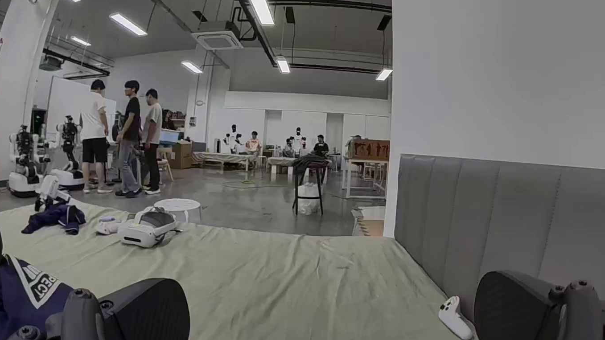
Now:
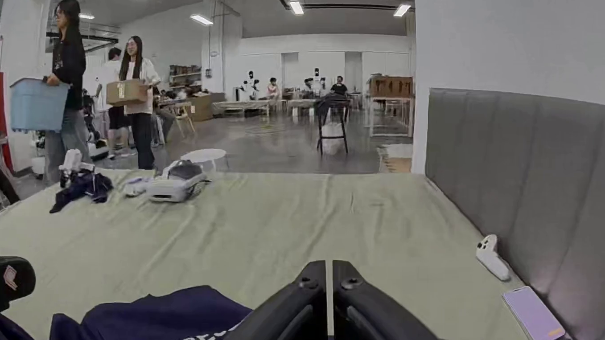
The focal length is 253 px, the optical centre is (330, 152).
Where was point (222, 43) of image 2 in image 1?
[209, 94]
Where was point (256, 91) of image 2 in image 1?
[237, 145]
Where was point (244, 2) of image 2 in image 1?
[234, 56]
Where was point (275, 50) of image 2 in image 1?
[259, 105]
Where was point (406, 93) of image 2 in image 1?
[383, 156]
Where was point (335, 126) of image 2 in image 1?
[312, 187]
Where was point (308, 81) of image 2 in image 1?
[289, 140]
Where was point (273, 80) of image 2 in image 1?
[255, 134]
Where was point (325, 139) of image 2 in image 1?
[301, 199]
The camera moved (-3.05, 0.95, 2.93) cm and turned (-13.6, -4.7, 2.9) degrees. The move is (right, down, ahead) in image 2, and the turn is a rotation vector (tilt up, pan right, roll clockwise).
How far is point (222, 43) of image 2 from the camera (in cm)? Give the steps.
In image 1: (209, 94)
Lens distortion: too large to triangulate
Estimated depth ≈ 683.3 cm
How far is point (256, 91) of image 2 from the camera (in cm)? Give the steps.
In image 1: (237, 145)
Lens distortion: small
Without the rotation = (237, 145) rotated by (13.6, 4.7, -2.9) degrees = (256, 89)
Parallax in y = 89 - 91 = -2 px, too small to triangulate
Estimated depth ≈ 691.4 cm
